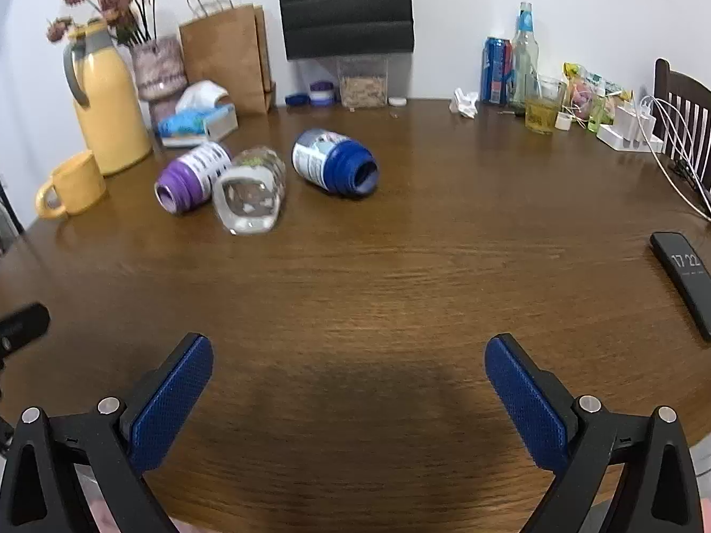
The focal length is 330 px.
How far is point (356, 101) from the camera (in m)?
0.642
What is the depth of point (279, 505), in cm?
13.0
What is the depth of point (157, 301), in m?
0.255
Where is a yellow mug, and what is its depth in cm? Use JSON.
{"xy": [77, 183], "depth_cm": 38.6}
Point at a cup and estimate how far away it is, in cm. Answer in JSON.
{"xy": [539, 97], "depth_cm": 50.8}
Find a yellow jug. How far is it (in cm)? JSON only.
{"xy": [107, 107], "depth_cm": 44.8}
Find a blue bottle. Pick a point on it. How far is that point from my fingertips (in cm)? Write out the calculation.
Where the fingertips would meet: pixel (352, 328), depth ≈ 12.9 cm
Blue bottle: pixel (334, 162), depth ≈ 33.0 cm
Ahead = object depth - fingertip depth = 33.0 - 12.9 = 20.1 cm
Right of the fingertips ≈ -1.7 cm
Down from the fingertips ≈ -11.4 cm
Distance = sqrt(ahead^2 + right^2 + down^2) = sqrt(20.1^2 + (-1.7)^2 + (-11.4)^2) = 23.2 cm
